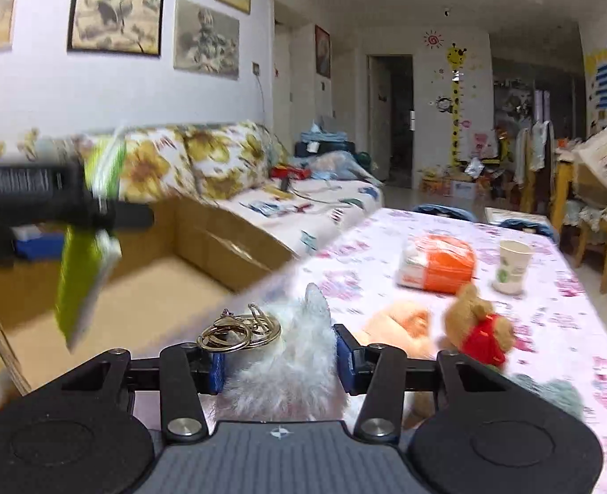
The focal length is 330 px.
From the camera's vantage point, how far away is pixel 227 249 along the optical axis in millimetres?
419

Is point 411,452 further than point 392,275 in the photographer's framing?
No

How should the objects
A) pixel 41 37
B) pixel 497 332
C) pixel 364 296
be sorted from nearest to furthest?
pixel 497 332 < pixel 364 296 < pixel 41 37

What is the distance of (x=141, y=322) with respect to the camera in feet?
1.153

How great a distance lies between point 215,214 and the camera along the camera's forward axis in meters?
0.431

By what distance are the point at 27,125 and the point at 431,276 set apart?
1.547m

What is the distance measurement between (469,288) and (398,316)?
94 millimetres

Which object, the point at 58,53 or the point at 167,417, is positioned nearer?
the point at 167,417

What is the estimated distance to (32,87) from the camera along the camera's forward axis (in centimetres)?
95.4

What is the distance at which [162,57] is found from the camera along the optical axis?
1.537 metres

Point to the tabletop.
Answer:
(568, 325)

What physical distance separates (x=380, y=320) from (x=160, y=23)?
77.82 inches

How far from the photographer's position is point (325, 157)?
195.3cm

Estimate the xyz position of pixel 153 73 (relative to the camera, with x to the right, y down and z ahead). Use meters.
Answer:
(-0.792, -0.962, 1.511)

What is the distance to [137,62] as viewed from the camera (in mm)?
1408

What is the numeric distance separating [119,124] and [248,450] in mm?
1746

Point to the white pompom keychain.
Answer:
(288, 370)

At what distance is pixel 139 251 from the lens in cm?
42.7

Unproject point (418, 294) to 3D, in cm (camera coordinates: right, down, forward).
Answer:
(17.6, 7.0, 48.5)
